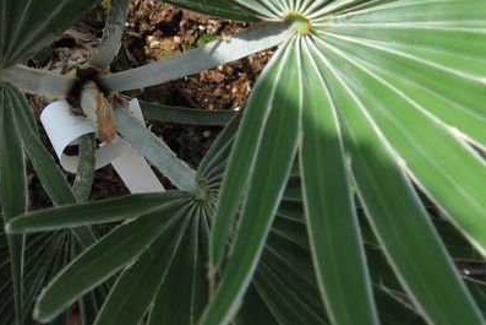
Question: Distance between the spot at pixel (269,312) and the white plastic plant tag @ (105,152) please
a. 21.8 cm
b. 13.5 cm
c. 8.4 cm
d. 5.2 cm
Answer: b

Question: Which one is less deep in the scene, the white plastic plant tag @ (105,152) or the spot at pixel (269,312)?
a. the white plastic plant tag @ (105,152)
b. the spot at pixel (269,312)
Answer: b

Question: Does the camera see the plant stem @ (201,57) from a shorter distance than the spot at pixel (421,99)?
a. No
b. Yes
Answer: a

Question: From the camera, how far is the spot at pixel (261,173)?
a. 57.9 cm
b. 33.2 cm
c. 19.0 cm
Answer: b

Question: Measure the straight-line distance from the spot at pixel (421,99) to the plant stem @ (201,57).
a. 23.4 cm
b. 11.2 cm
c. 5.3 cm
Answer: b

